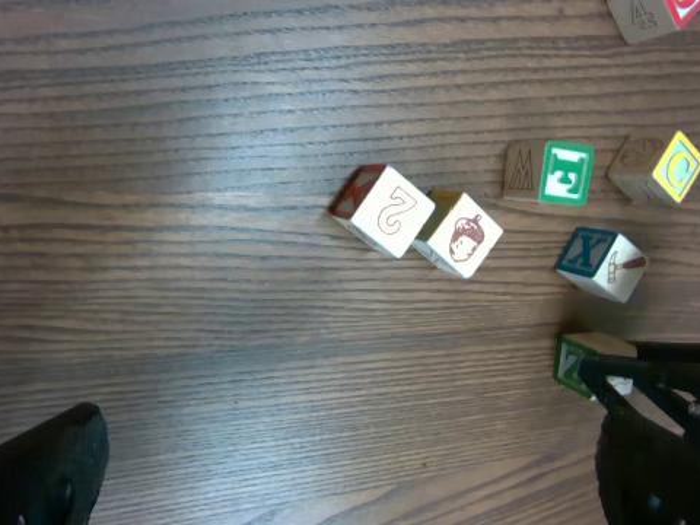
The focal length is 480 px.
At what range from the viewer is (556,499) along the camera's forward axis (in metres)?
0.32

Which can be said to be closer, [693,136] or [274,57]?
[274,57]

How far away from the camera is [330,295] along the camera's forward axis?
0.24 meters

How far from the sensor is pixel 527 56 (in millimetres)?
249

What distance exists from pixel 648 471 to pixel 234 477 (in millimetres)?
204

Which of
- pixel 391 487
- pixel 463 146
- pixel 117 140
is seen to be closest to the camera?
pixel 117 140

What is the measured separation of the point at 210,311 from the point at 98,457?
0.420 feet

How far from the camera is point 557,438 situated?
308mm

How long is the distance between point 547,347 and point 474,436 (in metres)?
0.07

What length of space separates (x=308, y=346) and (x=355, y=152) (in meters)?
0.10

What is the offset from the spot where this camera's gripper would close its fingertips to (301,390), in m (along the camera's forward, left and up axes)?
(0.145, 0.023, -0.031)

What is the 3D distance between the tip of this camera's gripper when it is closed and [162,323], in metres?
0.14

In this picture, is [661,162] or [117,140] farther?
[661,162]

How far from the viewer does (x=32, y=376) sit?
0.20 metres

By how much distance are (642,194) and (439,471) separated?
0.659 feet

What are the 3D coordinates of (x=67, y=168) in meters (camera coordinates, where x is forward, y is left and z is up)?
(0.188, 0.114, 0.038)

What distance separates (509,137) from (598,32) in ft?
0.26

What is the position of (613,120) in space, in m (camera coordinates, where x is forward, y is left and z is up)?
(0.276, -0.153, 0.083)

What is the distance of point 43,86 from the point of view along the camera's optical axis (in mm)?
180

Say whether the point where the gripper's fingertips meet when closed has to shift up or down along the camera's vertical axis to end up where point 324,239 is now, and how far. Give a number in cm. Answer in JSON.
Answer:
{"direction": "up", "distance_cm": 4.5}

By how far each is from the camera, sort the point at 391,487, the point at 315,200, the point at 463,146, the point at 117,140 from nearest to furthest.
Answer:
the point at 117,140
the point at 315,200
the point at 463,146
the point at 391,487

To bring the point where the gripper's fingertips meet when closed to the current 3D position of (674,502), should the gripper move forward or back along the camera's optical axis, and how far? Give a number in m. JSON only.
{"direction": "back", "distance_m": 0.022}

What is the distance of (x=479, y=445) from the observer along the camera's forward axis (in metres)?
0.29

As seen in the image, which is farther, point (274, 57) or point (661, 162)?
point (661, 162)

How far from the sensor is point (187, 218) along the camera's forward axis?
0.21 meters

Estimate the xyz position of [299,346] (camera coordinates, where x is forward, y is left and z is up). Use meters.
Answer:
(0.235, 0.025, -0.042)

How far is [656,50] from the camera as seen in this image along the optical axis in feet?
0.91
